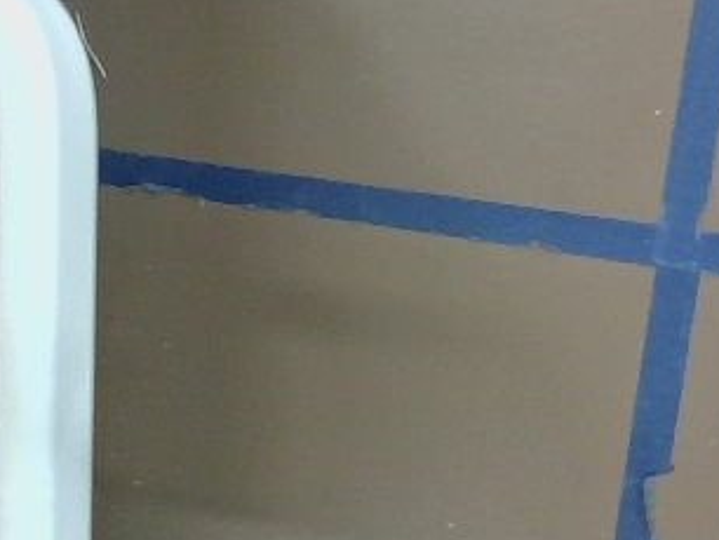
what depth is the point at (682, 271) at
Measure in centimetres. 26 centimetres
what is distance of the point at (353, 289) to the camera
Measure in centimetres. 28 centimetres
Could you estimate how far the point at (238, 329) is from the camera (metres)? 0.28 metres
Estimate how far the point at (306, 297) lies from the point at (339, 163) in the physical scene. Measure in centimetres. 4 centimetres
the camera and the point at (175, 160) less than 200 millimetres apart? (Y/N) N
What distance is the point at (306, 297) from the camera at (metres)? 0.28 metres
